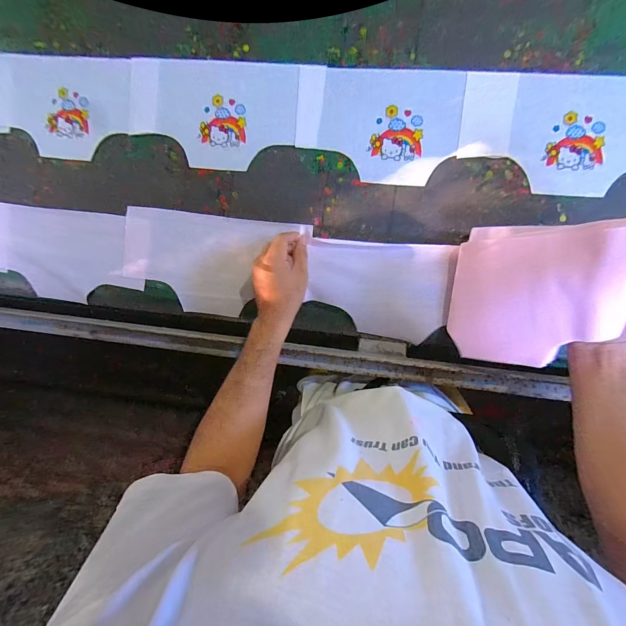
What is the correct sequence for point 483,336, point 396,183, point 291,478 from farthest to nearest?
point 396,183 > point 483,336 > point 291,478

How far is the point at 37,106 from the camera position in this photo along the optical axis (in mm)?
539

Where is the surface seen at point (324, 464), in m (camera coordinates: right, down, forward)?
(0.011, 0.143, 0.296)

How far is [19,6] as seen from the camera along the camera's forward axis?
532mm

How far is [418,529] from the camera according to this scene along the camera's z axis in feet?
0.757

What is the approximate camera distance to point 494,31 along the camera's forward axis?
1.484ft

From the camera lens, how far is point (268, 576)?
0.188m

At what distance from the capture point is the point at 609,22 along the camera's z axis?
43.2 cm

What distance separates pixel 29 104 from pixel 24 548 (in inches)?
33.73

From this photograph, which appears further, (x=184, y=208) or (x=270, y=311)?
(x=184, y=208)

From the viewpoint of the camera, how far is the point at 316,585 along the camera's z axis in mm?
184

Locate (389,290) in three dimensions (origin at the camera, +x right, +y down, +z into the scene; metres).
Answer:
(0.121, -0.036, 0.497)

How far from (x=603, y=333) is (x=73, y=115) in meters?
0.846

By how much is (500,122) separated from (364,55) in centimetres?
22.8

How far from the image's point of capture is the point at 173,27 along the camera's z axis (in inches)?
19.88

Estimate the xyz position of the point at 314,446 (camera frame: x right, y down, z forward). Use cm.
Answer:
(0.2, 15.0, 35.1)

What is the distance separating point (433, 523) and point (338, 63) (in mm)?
601

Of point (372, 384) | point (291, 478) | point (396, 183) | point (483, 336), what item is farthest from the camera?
point (372, 384)

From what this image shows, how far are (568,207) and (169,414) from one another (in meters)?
1.158

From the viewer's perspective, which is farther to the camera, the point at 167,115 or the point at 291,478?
the point at 167,115

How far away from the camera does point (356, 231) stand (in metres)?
0.503

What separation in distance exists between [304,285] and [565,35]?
507 millimetres

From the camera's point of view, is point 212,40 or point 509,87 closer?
point 509,87
